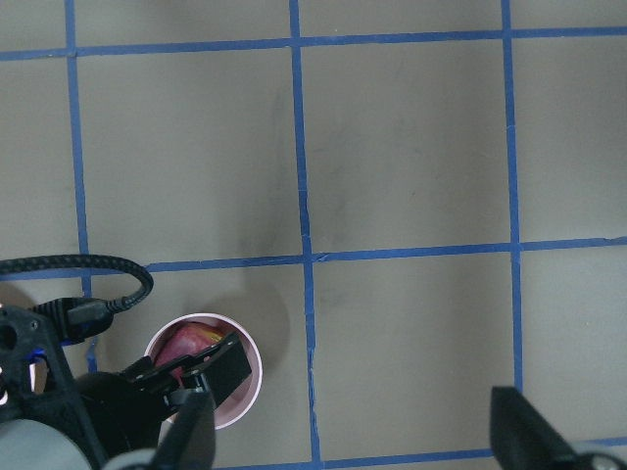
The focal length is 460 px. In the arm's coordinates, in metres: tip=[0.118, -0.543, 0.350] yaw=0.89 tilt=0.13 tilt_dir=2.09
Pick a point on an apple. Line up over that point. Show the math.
Apple: at (192, 337)
Where the gripper would land: (315, 293)
Gap right in the picture ≈ -0.128 m
Gap up in the picture ≈ -0.037 m
Picture right, in the arm's axes = (cos(yaw), sin(yaw)) = (cos(0.89), sin(0.89)) = (0.629, 0.777)
Picture up, in the arm's axes = (-sin(yaw), cos(yaw)) = (-0.777, 0.629)
Move = gap right × picture right + gap up × picture up = -0.128 × (0.629, 0.777) + (-0.037) × (-0.777, 0.629) = (-0.052, -0.123) m
Target = tip + move = (0.118, -0.543) + (-0.052, -0.123) = (0.066, -0.666) m
Length of the move = √((-0.052)² + (-0.123)²) = 0.134 m
Lined up to begin with (within 0.02 m)? 0.134 ≥ 0.02, so no
